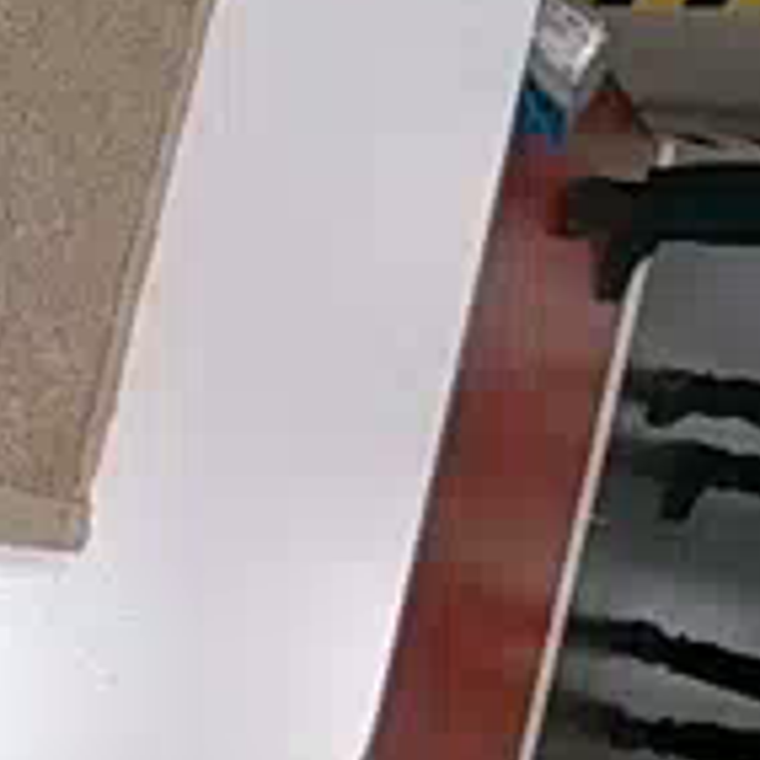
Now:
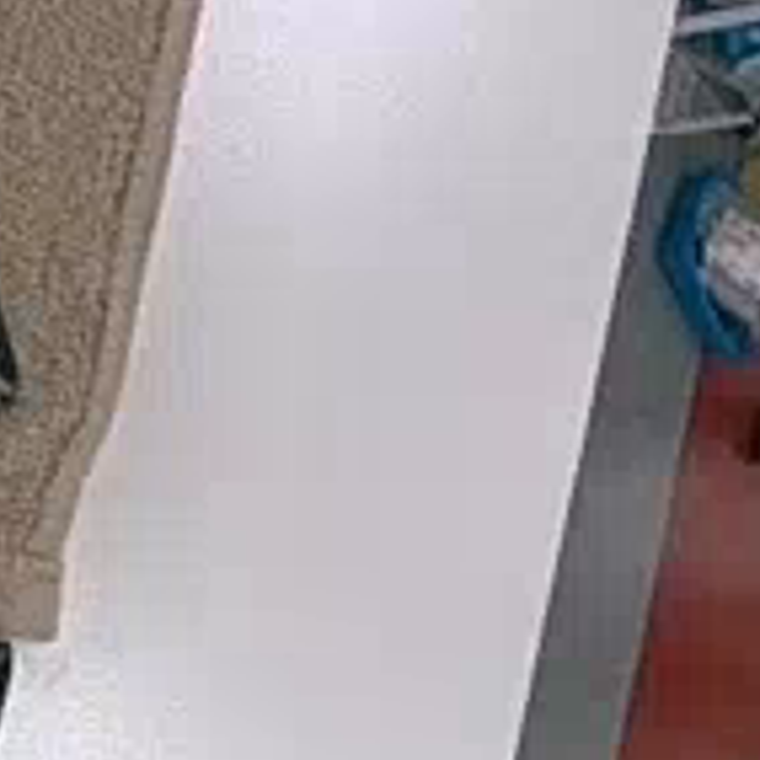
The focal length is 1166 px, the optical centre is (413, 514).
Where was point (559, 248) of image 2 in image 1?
[472, 119]
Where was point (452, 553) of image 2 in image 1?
[405, 325]
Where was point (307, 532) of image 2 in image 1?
[333, 310]
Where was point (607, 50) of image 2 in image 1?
out of view
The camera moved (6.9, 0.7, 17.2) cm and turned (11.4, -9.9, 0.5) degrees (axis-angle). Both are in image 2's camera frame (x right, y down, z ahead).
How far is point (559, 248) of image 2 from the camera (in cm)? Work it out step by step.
Same point in image 1: (472, 119)
Lens distortion: small
Corrected for the turn = (472, 119) rotated by (-11.4, 9.9, -0.5) degrees = (669, 357)
Parallax in x = 669 - 559 = 110 px
Pixels from centre = 669 - 413 = 256 px
Depth = (focal length * move right - pixels from centre * move ahead) / parallax = (1166 * 6.9 - 256 * 17.2) / 110 = (8045.4 - 4403.2) / 110 = 3642.2 / 110 = 33.1 cm
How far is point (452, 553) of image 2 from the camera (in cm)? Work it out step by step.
Same point in image 1: (405, 325)
Lens distortion: small
Corrected for the turn = (405, 325) rotated by (-11.4, 9.9, -0.5) degrees = (607, 557)
Parallax in x = 607 - 452 = 155 px
Pixels from centre = 607 - 413 = 194 px
Depth = (focal length * move right - pixels from centre * move ahead) / parallax = (1166 * 6.9 - 194 * 17.2) / 155 = (8045.4 - 3336.8) / 155 = 4708.6 / 155 = 30.4 cm
